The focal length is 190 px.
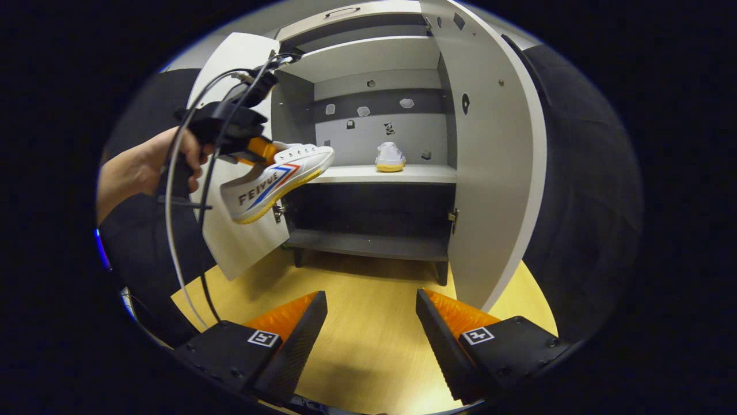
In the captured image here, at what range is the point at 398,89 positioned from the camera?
51.0 cm

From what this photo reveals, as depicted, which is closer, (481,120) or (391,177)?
(481,120)

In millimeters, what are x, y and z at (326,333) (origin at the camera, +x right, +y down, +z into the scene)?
(-97, 308, 317)

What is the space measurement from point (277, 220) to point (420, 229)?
0.419 metres

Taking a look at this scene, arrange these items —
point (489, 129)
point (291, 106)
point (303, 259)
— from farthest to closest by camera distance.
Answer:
1. point (303, 259)
2. point (291, 106)
3. point (489, 129)

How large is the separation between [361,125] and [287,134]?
0.884ft

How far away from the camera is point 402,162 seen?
1.312ft

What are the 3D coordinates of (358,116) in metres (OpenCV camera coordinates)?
(-0.041, -0.401, 0.593)

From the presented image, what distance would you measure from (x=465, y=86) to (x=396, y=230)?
0.462 metres

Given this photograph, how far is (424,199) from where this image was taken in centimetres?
63.1

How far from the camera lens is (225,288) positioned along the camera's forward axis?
0.419 metres

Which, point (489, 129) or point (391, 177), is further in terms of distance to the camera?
point (391, 177)

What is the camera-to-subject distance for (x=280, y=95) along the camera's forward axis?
411mm

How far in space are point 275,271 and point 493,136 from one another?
681 millimetres

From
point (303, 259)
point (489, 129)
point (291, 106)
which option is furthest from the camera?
point (303, 259)

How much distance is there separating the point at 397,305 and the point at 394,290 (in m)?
0.059

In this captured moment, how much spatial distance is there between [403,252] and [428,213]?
0.278m

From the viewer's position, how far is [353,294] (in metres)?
0.446

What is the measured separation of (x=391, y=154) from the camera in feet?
1.270

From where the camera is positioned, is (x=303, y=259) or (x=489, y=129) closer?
(x=489, y=129)

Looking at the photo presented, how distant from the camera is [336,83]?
0.547 metres

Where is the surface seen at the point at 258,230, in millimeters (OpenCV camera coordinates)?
(-282, 54, 402)

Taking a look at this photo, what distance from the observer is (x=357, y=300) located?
1.400 feet
